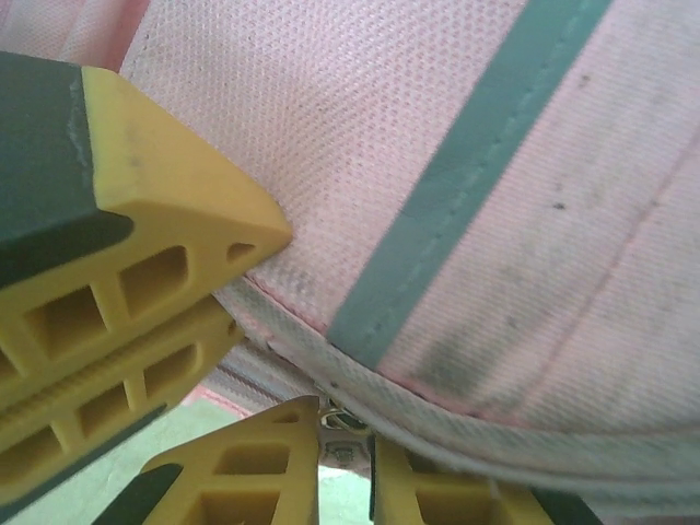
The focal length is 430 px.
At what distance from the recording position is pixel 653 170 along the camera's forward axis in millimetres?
60

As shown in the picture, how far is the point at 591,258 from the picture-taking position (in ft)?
0.200

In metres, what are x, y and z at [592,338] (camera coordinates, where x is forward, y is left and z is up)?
(0.061, -0.034, -0.011)

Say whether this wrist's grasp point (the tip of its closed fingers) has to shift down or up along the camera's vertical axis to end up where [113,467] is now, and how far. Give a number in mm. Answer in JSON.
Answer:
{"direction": "down", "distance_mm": 62}

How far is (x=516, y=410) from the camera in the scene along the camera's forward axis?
0.061 metres

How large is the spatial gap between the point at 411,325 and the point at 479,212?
20 mm

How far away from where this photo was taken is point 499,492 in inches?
2.27

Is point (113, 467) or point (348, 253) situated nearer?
point (348, 253)

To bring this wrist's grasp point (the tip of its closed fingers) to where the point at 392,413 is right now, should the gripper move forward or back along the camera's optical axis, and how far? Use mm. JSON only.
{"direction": "back", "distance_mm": 28}

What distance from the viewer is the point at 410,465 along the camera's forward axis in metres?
0.068

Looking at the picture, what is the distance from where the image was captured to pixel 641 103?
0.198ft

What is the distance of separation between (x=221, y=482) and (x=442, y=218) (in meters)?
0.050

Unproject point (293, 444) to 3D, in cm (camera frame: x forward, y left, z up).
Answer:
(7.0, 1.0, -3.0)

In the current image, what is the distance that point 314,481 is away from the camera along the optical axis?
60 millimetres

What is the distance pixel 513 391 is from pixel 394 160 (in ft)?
0.129

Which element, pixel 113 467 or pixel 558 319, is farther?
pixel 113 467

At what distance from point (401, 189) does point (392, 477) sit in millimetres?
43

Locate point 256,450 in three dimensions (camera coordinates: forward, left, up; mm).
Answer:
(72, 16, -32)

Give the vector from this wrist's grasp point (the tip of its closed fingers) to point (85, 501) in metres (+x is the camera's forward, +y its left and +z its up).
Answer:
(0.111, 0.130, -0.081)

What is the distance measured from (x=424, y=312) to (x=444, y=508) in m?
0.028

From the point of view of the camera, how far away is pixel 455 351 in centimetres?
6.4

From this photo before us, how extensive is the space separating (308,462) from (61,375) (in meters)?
0.037

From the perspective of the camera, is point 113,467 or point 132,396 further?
point 113,467

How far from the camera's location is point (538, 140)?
6.3cm

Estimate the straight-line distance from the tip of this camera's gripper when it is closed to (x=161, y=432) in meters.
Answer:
0.139
